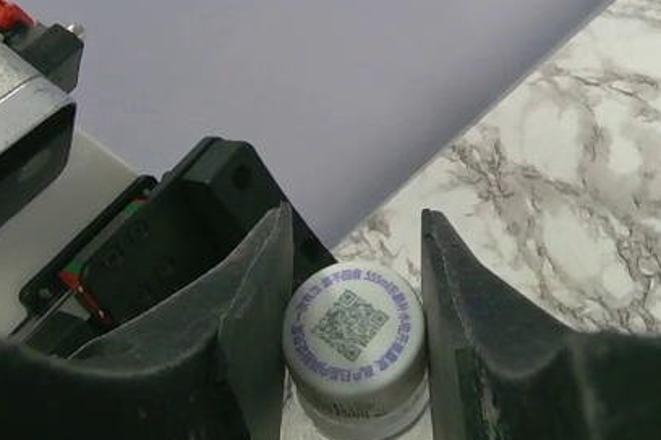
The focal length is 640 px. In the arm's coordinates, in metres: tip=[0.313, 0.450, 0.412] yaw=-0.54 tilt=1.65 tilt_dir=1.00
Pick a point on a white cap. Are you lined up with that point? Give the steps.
White cap: at (355, 345)
Going straight down, the gripper lands: below the picture
Gap right in the picture ~ 0.004 m
Gap up in the picture ~ -0.035 m, after correcting for the viewing angle (in raw pixels, the point is above the landing spot)
Picture right, in the arm's axes = (cos(yaw), sin(yaw)) = (cos(-0.54), sin(-0.54)) = (0.858, -0.514)
Picture up, in the arm's axes = (-sin(yaw), cos(yaw)) = (0.514, 0.858)
Move = gap right * picture right + gap up * picture up = 0.004 * (0.858, -0.514) + (-0.035) * (0.514, 0.858) = (-0.015, -0.032) m
New position = tip + move = (0.313, 0.450) + (-0.015, -0.032) = (0.298, 0.418) m
Length of the move = sqrt((-0.015)**2 + (-0.032)**2) = 0.035 m
Lined up (within 0.02 m)? 0.035 >= 0.02, so no
